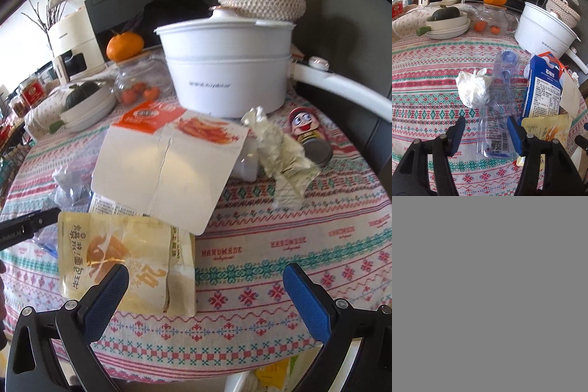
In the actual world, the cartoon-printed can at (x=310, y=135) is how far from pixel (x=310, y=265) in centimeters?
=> ~15.1 centimeters
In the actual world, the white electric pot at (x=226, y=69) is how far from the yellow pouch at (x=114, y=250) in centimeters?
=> ~25.7 centimeters
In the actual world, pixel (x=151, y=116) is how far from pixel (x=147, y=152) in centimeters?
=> ~4.6 centimeters
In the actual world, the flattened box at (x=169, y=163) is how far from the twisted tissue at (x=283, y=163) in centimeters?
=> ~11.3 centimeters
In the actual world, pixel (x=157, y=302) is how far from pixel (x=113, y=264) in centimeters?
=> ~5.5 centimeters
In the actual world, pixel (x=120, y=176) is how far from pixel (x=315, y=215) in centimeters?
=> ~20.4 centimeters
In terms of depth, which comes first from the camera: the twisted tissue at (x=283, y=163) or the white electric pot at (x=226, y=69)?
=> the twisted tissue
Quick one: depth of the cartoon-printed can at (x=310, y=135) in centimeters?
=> ~18.7 centimeters
